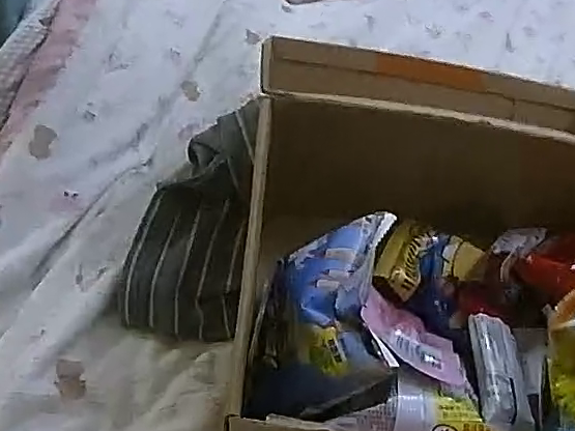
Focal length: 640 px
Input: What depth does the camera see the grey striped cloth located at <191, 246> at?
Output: 39.1 centimetres
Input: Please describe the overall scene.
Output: An open cardboard box filled with assorted colourful packets rests on a light, patterned fabric surface. A dark cloth with pale stripes lies beside the left side of the box. The packets inside are jumbled together rather than neatly arranged.
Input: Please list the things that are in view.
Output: In view are an open cardboard box, several colourful packets, a dark striped cloth and a pale patterned fabric.
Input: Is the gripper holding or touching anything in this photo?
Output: No gripper is plainly visible in the photo, and nothing can be seen being held.
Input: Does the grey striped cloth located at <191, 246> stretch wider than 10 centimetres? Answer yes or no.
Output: no
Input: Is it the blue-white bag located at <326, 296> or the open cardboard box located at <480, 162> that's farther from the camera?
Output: the open cardboard box
